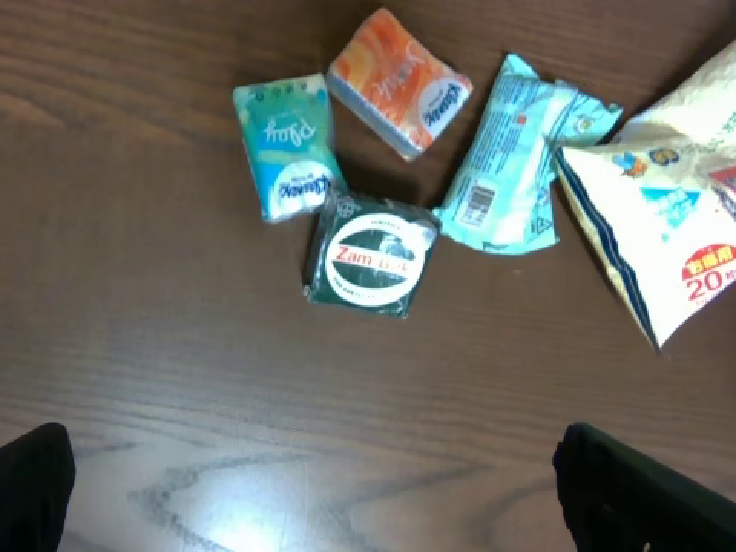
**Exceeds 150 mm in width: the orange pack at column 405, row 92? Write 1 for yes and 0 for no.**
0

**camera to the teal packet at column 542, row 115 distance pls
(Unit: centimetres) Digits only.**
29.2

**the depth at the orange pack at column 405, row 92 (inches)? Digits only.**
11.1

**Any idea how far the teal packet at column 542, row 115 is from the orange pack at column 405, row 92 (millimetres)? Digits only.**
83

